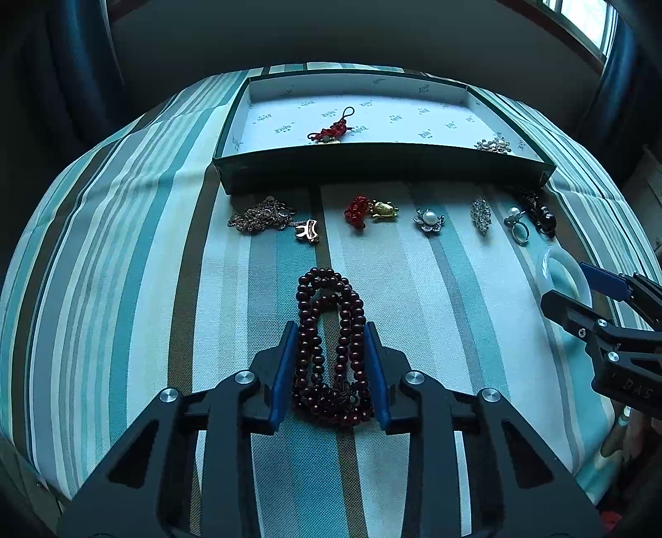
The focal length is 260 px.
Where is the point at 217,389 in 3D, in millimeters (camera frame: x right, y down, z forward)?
(-36, 39, 69)

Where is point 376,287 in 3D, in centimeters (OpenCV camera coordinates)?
(2.6, 1.1, 14.4)

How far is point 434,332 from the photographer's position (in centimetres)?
13.0

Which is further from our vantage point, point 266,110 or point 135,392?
point 266,110

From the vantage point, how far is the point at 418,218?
16.9 cm

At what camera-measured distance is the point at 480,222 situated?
165 millimetres

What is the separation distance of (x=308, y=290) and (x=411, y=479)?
4.08 inches

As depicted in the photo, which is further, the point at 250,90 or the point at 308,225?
the point at 250,90

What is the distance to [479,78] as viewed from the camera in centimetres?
48.9

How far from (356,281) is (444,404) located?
3.60 inches

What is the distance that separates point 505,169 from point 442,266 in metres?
0.13

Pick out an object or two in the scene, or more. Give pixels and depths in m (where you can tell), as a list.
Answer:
- crystal brooch [480,213]: 0.169 m
- chain necklace [260,217]
- shallow dark green box [384,165]: 0.176 m
- red knot charm [328,132]: 0.205 m
- dark red bead bracelet [328,314]
- bangle [558,269]

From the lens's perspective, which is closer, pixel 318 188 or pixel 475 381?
pixel 475 381

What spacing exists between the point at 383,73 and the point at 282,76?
0.14 m

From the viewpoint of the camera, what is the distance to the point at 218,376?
116 mm

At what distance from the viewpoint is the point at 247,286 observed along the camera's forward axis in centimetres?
14.3

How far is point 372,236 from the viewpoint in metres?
0.16

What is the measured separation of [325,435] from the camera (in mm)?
103
